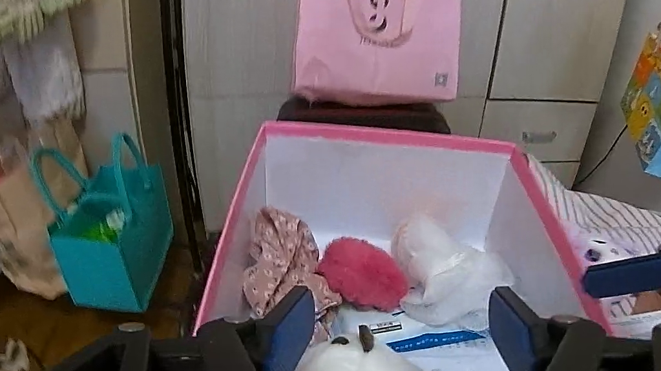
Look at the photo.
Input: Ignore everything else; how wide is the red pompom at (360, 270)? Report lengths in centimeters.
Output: 4.1
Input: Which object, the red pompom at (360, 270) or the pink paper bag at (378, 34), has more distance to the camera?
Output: pink paper bag
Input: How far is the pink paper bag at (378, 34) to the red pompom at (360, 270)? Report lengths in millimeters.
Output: 654
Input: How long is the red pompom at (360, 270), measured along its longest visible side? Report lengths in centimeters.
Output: 6.0
